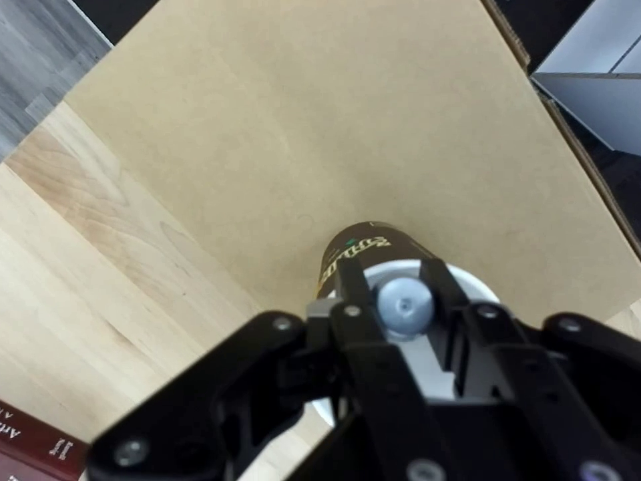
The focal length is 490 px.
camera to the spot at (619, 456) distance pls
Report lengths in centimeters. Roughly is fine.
7 cm
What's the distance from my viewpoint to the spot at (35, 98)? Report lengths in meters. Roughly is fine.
1.15 m
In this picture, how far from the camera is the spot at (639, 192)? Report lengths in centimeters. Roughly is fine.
133 cm
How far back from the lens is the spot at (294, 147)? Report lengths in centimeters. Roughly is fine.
28 cm
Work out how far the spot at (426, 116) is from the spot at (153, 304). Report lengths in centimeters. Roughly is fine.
26 cm
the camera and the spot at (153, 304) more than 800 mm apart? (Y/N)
N
